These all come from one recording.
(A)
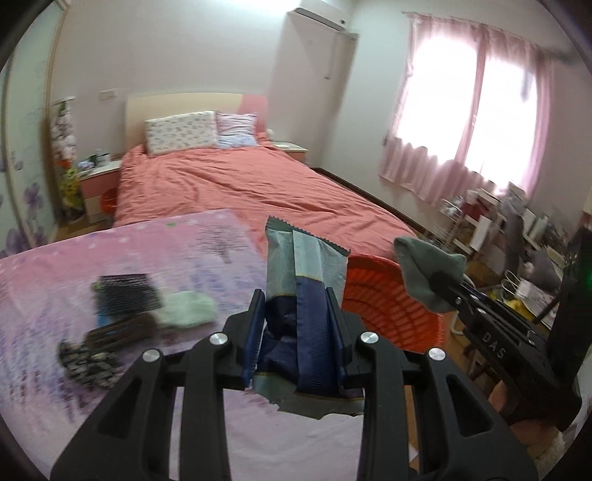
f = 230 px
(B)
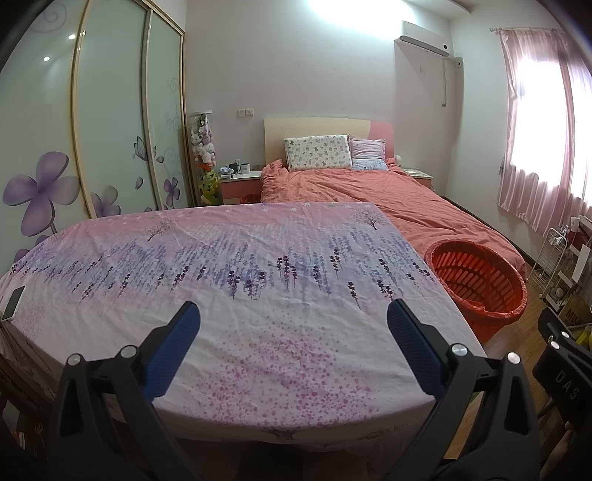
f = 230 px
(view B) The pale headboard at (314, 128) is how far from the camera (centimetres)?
220.9 cm

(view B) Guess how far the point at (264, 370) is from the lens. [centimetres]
23.0 cm

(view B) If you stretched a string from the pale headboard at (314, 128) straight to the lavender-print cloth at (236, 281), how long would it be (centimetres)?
226.7 cm

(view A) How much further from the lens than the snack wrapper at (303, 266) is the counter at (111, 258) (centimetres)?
19.5 cm

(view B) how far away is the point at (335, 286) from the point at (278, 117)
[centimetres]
228.6 cm

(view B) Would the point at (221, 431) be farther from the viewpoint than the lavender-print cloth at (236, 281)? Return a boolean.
False

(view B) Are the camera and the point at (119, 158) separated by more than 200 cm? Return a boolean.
False

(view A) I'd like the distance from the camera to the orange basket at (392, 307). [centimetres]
47.2 cm

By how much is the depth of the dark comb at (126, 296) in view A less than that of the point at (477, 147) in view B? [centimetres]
181.5 cm

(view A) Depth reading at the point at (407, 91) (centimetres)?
191.6 cm

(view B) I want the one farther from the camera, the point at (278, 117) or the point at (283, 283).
The point at (278, 117)

